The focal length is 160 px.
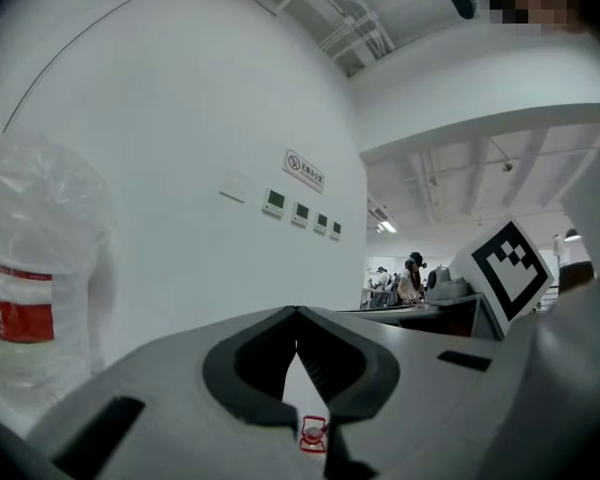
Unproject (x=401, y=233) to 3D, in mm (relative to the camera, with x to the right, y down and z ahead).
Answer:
(3619, -212, 5298)

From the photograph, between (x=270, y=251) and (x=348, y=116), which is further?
(x=348, y=116)

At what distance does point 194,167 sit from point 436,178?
4.466 m

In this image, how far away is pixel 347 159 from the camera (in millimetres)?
1018

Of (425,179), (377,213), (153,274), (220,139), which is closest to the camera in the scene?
(153,274)

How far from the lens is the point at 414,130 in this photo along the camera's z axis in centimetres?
88.7

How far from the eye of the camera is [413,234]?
508.1cm

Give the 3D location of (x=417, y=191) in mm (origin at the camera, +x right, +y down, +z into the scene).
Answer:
(3052, -1220, 3592)

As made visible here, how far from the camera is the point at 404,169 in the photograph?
3044 millimetres

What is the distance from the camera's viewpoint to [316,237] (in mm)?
742

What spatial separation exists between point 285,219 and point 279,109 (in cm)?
51.6

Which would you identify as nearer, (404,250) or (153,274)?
(153,274)

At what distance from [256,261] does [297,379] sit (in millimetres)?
576

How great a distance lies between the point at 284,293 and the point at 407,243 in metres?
5.914

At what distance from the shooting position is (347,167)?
100.5cm

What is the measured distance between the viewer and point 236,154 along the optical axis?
1.552 feet

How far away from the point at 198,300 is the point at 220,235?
19.5cm

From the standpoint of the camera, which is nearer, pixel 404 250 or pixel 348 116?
pixel 348 116

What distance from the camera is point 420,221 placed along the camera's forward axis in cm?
487.5

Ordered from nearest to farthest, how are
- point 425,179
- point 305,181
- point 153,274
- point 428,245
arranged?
1. point 153,274
2. point 305,181
3. point 425,179
4. point 428,245

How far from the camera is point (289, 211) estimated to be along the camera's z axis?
63.2cm

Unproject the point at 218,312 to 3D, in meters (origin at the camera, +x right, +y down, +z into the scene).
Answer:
(-0.237, 0.215, 0.424)

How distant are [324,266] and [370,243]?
17.238ft
